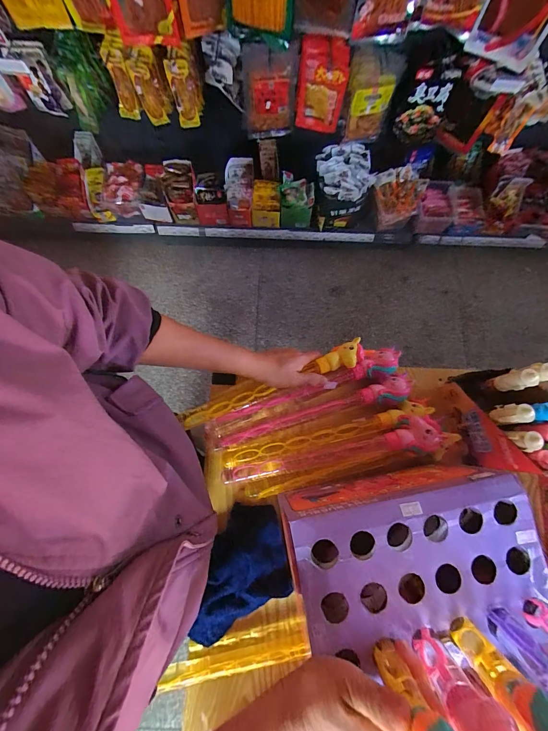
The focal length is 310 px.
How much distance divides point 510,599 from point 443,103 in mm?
1354

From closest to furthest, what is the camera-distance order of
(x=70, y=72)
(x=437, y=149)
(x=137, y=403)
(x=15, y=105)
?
1. (x=137, y=403)
2. (x=70, y=72)
3. (x=15, y=105)
4. (x=437, y=149)

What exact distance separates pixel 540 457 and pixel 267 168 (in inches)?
60.42

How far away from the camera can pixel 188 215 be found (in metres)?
1.35

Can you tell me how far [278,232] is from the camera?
1416mm

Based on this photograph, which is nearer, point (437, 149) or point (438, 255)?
point (437, 149)

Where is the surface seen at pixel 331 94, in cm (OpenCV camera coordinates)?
(18.7, -87.3, 100.6)

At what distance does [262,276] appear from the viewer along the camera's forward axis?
1.52 meters

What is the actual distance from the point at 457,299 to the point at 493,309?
0.800ft

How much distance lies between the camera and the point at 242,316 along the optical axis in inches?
58.80

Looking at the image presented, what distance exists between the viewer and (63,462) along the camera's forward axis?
0.17m

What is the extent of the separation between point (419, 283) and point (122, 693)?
5.328ft

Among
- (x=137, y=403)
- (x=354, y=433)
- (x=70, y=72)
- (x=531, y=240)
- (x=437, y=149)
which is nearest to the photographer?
(x=137, y=403)

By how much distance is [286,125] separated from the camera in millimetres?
1134

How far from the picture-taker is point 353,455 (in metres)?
0.48

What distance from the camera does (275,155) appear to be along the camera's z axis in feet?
4.50

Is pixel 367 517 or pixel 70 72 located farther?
pixel 70 72

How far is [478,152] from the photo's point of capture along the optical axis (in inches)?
51.60

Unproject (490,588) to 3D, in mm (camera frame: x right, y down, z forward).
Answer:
(221, 227, 318)

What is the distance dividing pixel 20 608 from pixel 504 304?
195.8cm

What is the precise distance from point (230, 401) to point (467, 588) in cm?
37.7

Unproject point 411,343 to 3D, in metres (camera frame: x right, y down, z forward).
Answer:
(0.626, -0.099, 1.420)

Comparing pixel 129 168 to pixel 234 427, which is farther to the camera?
pixel 129 168
